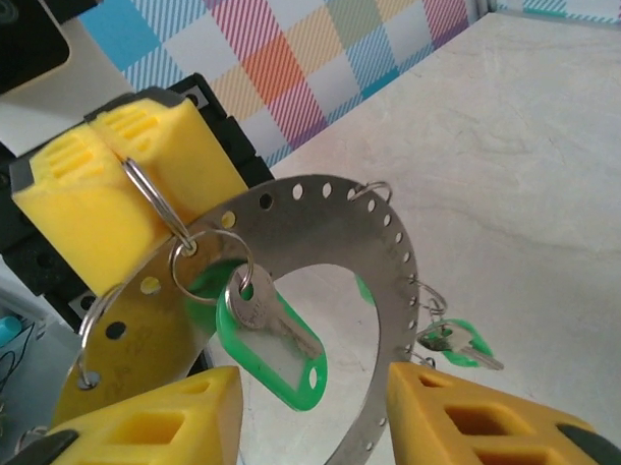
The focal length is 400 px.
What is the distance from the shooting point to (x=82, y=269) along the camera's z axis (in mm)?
95

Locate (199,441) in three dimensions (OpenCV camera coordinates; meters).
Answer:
(-0.018, 0.033, 0.062)

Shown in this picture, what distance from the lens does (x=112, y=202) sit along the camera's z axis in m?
0.083

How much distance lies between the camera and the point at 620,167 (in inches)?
16.59

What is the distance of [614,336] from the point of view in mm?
327

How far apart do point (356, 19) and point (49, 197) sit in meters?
0.731

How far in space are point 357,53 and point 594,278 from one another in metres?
0.556

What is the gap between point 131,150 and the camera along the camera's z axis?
90 millimetres

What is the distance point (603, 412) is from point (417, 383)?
0.314m

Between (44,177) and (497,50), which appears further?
(497,50)

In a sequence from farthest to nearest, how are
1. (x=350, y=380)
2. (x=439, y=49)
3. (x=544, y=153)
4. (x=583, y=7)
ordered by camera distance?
(x=439, y=49), (x=583, y=7), (x=544, y=153), (x=350, y=380)

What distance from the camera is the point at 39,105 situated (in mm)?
143

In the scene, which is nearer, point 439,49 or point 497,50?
point 497,50

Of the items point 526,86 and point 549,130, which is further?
point 526,86

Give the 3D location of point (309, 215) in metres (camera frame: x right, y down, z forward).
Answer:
(0.000, -0.005, 0.119)

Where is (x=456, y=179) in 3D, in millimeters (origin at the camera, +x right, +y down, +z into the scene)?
(186, -67, 510)

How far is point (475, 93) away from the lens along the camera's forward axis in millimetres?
606

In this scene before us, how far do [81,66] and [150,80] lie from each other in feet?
1.738

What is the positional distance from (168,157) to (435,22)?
833 mm

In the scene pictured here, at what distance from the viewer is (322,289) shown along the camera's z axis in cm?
49.0

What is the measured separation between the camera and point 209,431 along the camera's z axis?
0.220 feet

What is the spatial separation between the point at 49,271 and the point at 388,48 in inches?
29.72

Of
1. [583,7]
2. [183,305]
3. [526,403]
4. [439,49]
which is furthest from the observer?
[439,49]
